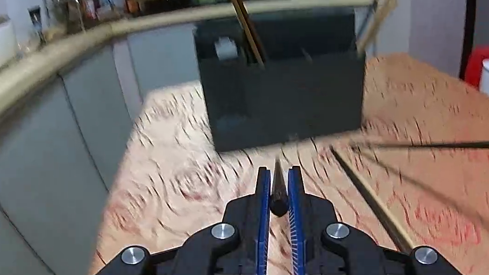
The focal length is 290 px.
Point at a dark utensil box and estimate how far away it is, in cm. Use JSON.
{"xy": [307, 89], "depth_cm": 35.5}
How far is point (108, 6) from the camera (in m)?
1.260
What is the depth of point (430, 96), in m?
0.485
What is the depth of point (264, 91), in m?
0.346
